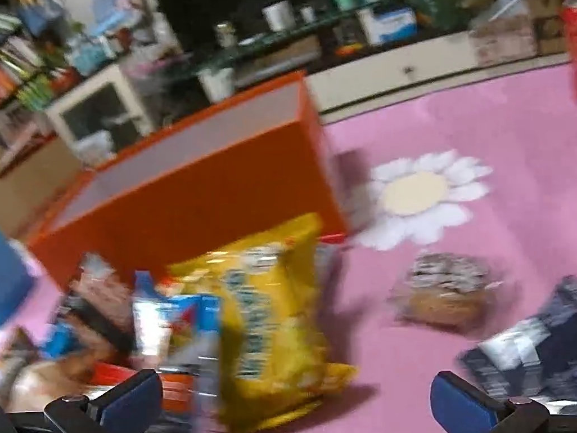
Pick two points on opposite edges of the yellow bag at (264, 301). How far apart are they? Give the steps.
Real size ≈ 10.6 cm
Endpoints: (243, 239), (304, 414)
Size in pixels = √((304 - 243)² + (414 - 239)²) = 185 px
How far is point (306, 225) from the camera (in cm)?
24.1
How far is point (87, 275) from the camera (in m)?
0.299
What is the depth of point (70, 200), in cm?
42.4
